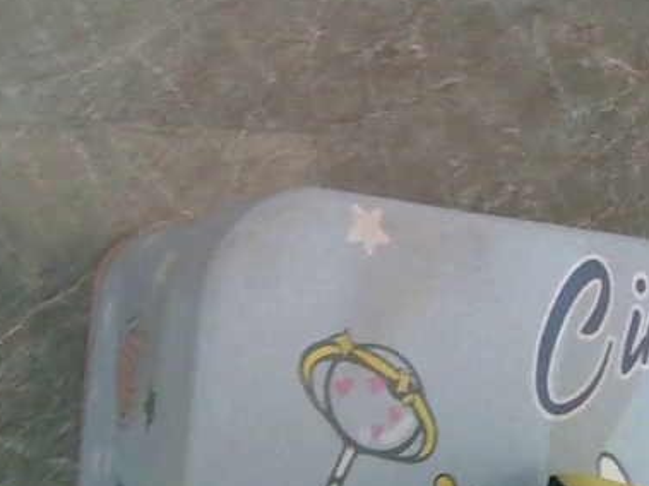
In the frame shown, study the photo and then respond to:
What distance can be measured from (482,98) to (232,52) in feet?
0.247

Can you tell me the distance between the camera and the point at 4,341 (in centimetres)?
12.8

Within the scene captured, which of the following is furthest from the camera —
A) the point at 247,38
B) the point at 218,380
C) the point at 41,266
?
the point at 247,38

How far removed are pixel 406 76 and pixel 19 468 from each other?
13.0 cm

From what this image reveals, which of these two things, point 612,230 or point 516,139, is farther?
point 612,230

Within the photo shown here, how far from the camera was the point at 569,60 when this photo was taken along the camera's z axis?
209 mm

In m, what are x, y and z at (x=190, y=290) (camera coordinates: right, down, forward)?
(-0.016, 0.005, 0.077)

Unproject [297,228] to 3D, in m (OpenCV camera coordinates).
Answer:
(-0.003, -0.002, 0.079)

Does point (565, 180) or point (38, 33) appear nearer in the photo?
point (38, 33)

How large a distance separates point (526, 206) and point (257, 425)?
0.144 m

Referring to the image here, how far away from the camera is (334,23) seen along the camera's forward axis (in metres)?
0.168

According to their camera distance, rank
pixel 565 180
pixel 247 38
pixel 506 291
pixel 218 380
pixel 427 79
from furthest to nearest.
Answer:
pixel 565 180
pixel 427 79
pixel 247 38
pixel 506 291
pixel 218 380

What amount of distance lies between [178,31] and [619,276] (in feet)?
0.335

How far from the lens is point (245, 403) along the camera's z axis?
0.074 m

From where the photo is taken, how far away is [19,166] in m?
0.130

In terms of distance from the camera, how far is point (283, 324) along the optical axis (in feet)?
0.252

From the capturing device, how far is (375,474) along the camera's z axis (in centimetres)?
8.1

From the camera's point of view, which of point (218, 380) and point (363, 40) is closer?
point (218, 380)

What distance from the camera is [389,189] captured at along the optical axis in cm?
17.5

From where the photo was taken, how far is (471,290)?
0.297 ft

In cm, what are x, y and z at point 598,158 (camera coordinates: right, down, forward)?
(8.6, -2.6, 21.5)

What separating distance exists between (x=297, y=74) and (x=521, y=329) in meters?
0.092

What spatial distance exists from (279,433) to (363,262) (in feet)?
0.075
